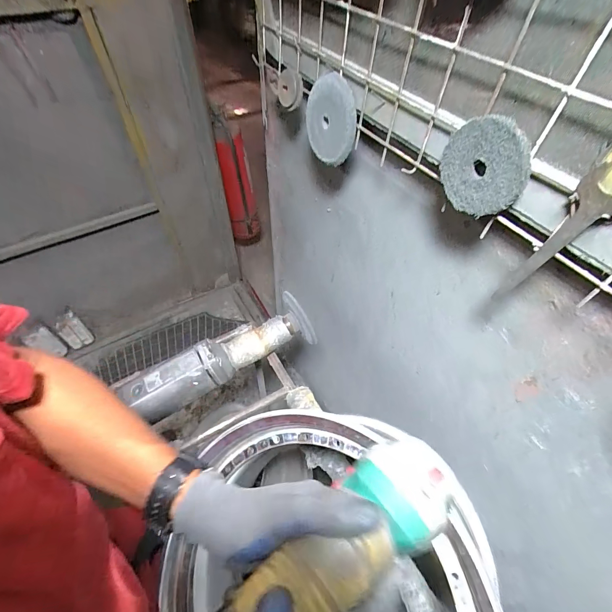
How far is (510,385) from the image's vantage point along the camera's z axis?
480 millimetres

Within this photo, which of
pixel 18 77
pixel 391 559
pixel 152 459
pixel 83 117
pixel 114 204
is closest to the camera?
pixel 391 559

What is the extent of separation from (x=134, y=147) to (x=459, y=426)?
4.403 feet

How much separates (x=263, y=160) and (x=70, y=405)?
1.386m

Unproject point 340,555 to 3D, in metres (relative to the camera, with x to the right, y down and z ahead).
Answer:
(0.024, 0.173, 0.225)

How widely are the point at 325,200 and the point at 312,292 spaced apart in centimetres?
32.4

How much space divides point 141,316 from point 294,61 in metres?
1.402

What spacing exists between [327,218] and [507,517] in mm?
667

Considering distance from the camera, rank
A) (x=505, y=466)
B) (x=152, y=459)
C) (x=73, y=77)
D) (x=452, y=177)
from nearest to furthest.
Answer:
(x=152, y=459) → (x=452, y=177) → (x=505, y=466) → (x=73, y=77)

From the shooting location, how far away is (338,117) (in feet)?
1.499

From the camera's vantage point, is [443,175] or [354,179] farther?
[354,179]

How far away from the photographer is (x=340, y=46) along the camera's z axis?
1.448 feet

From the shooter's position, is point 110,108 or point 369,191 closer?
point 369,191

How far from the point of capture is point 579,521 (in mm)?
457

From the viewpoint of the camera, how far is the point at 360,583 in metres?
0.223

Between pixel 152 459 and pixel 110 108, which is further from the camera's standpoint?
pixel 110 108

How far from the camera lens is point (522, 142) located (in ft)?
0.901

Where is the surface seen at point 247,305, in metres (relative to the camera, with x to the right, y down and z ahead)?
(-0.298, -0.003, 1.667)

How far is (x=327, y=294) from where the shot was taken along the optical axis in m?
0.884

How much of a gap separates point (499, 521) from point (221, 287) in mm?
1430

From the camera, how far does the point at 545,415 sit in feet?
1.450

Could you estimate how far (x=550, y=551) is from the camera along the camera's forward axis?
53.1 centimetres

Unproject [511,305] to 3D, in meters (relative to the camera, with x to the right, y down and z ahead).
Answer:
(0.262, -0.001, 0.414)
